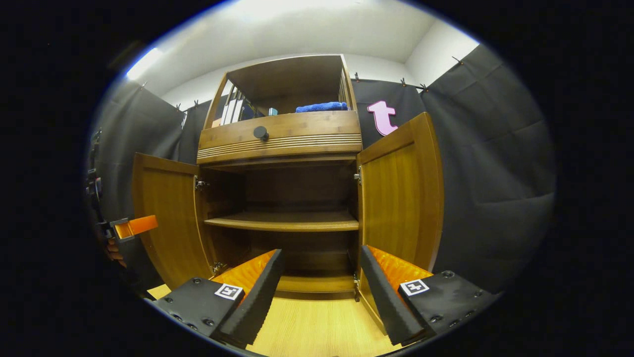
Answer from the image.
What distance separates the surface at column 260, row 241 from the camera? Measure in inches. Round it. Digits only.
32

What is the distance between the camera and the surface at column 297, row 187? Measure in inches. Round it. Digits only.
32

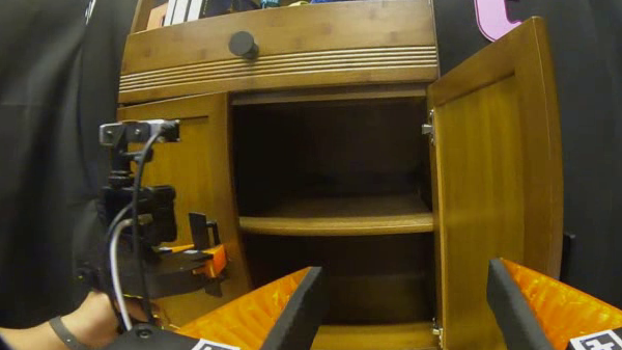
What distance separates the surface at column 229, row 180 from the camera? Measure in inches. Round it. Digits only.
19

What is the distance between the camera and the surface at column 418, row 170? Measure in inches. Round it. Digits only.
32

